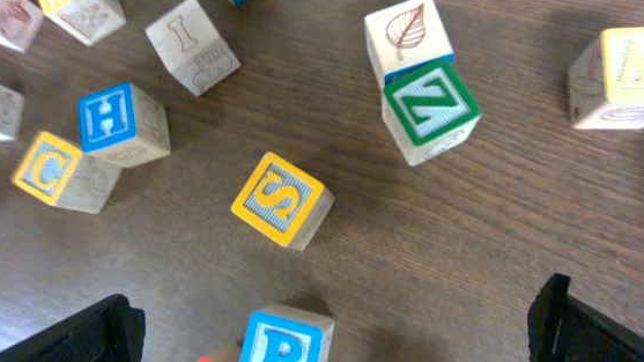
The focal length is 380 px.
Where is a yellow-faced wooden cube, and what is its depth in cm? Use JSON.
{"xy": [629, 89], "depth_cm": 14.1}
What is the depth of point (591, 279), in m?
0.16
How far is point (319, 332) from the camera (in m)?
0.14
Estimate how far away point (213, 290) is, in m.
0.19
